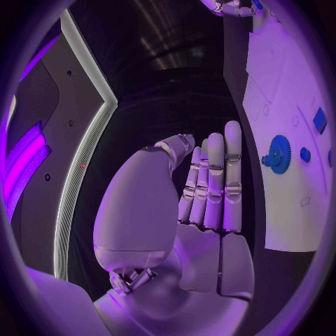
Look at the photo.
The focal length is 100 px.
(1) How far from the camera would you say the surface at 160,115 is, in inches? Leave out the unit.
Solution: 39.4
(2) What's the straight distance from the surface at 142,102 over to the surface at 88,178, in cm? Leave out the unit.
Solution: 115.0
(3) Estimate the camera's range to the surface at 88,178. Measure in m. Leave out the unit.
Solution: 1.049
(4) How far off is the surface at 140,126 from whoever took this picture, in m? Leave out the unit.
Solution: 1.040
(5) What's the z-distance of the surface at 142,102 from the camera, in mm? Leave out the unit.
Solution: 1209
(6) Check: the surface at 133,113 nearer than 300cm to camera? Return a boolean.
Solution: true
